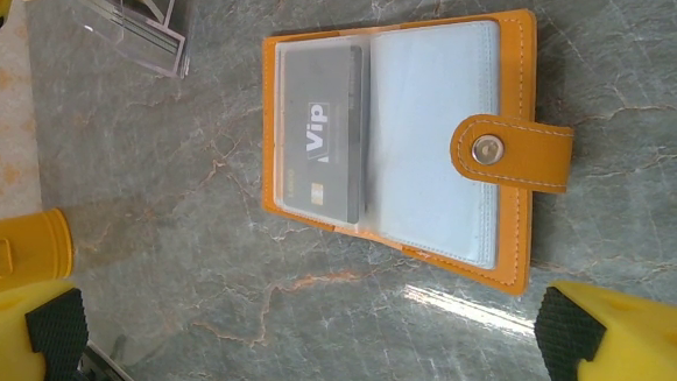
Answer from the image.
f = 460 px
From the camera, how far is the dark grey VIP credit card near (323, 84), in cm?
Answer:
23.3 cm
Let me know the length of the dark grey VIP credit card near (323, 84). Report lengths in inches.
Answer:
3.5 in
